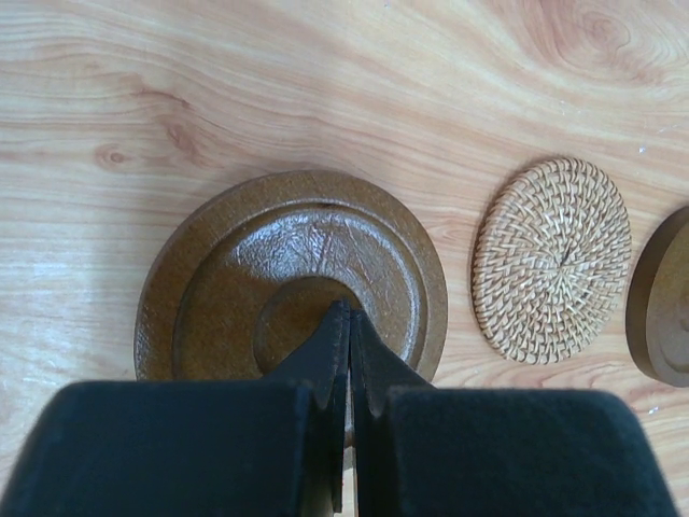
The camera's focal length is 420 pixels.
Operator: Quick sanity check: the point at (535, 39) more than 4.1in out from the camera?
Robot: Yep
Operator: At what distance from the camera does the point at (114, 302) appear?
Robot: 4.8in
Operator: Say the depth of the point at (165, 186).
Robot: 4.9in
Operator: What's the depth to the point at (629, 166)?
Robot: 8.4in
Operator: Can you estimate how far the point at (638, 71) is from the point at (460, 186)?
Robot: 4.8in
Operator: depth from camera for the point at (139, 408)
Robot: 1.3in
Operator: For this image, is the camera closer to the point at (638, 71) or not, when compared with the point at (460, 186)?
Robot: Nope
